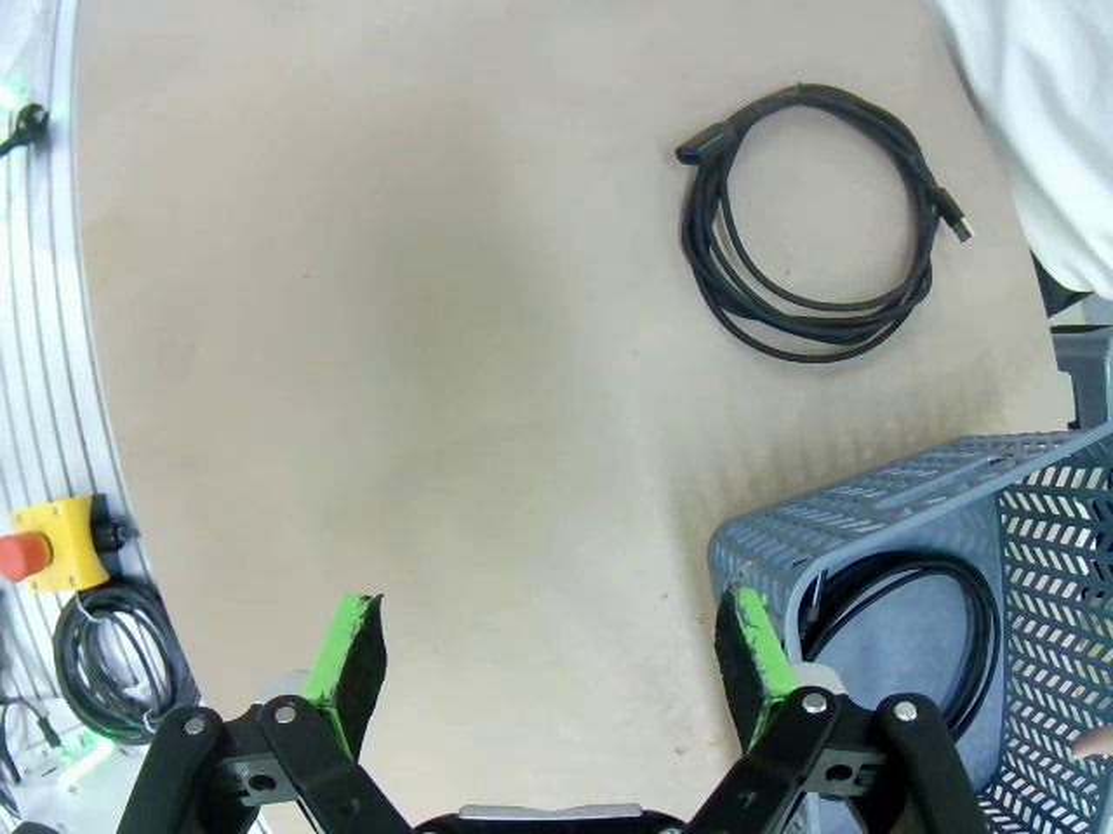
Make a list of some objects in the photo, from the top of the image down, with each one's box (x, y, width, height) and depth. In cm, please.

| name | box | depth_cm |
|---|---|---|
| black coiled cable | [676, 83, 296, 280] | 31.3 |
| gray plastic basket | [708, 424, 405, 410] | 29.9 |
| black coiled cable | [802, 553, 200, 187] | 31.5 |
| black coiled cable | [54, 582, 146, 163] | 41.6 |

